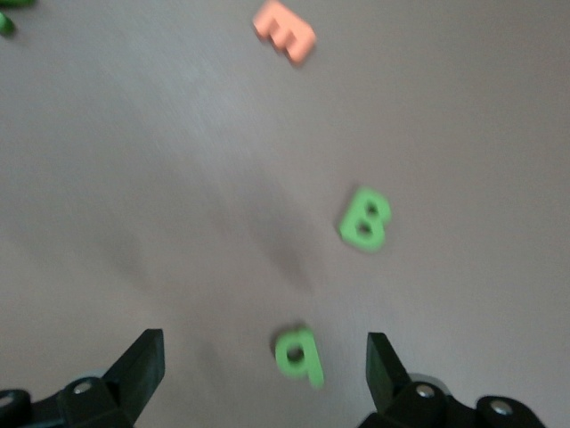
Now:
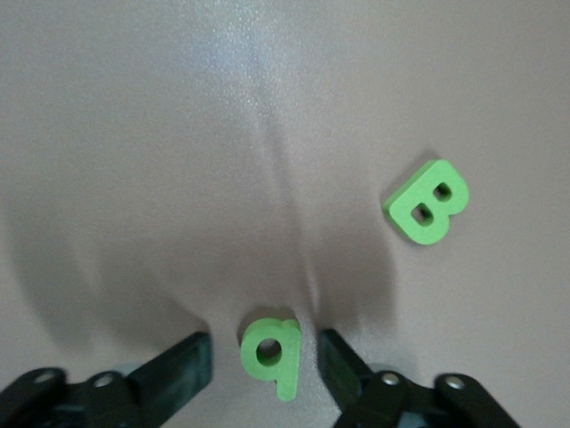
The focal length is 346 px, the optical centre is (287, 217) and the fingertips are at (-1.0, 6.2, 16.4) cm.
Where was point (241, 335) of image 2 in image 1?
[274, 348]
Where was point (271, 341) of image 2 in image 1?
[294, 346]
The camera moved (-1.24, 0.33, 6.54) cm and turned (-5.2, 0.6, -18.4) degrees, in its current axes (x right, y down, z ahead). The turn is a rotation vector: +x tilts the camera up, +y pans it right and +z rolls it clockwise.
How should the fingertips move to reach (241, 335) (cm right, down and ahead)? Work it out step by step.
Same point in image 1: (274, 348)
Lens distortion: small
Without the rotation = (274, 348) rotated by (5.2, -0.6, 18.4) degrees = (236, 303)
Disparity in y = 303 - 335 = -32 px
Pixels from centre = 303 - 217 = 86 px
Depth = (focal length · move down - pixels from centre · move ahead) / disparity = (346 · 0.33 - 86 · 6.54) / (-32) = (114.18 - 562.44) / (-32) = -448.26 / (-32) = 14.0 cm
Right of the camera = (x - centre x) · depth / focal length = (241 - 287) · 14.0 / 346 = -1.9 cm
Down from the camera = (y - centre y) · depth / focal length = (335 - 217) · 14.0 / 346 = 4.8 cm
From the fingertips = (right, down, depth) - fingertips = (-1.9, 4.8, 14.0) - (-1.0, 6.2, 16.4) = (-0.9, -1.4, -2.4) cm
Is that point where the fingertips would close? maybe
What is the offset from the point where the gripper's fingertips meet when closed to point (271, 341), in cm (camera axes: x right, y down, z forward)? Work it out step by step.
Same point in image 1: (294, 346)
Lens distortion: small
Without the rotation = (294, 346) rotated by (5.2, -0.6, 18.4) degrees = (255, 307)
Disparity in y = 307 - 341 = -34 px
Pixels from centre = 307 - 217 = 90 px
Depth = (focal length · move down - pixels from centre · move ahead) / disparity = (346 · 0.33 - 90 · 6.54) / (-34) = (114.18 - 588.6) / (-34) = -474.42 / (-34) = 14.0 cm
Right of the camera = (x - centre x) · depth / focal length = (271 - 287) · 14.0 / 346 = -0.6 cm
Down from the camera = (y - centre y) · depth / focal length = (341 - 217) · 14.0 / 346 = 5.0 cm
From the fingertips = (right, down, depth) - fingertips = (-0.6, 5.0, 14.0) - (-1.0, 6.2, 16.4) = (0.4, -1.2, -2.4) cm
Is that point where the fingertips would close? maybe
